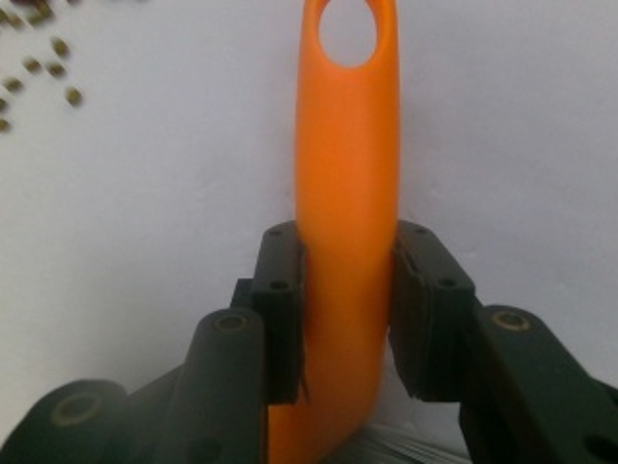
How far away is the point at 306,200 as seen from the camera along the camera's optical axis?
3.48 inches

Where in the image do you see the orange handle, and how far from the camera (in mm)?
(346,145), 85 mm

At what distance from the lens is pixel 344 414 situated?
3.40 inches

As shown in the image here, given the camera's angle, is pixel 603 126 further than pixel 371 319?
Yes

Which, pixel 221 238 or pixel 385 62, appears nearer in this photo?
pixel 385 62

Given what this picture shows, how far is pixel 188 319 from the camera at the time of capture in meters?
0.123

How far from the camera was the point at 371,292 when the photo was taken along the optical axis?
8.7 centimetres

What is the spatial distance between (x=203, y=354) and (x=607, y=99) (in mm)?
145

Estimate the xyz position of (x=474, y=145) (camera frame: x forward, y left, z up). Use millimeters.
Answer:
(132, -52, 27)

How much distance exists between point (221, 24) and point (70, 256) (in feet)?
0.302

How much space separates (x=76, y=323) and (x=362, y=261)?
0.091m

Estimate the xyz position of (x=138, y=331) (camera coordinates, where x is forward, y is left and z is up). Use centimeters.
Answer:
(12.3, 5.0, -2.9)

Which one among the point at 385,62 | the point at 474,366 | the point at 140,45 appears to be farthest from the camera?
the point at 140,45

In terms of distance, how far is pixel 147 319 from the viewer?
12.3 cm

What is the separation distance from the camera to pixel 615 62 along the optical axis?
13.6 cm

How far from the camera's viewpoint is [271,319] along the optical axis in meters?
0.072

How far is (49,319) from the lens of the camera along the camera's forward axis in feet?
0.408

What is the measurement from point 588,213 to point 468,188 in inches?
1.42
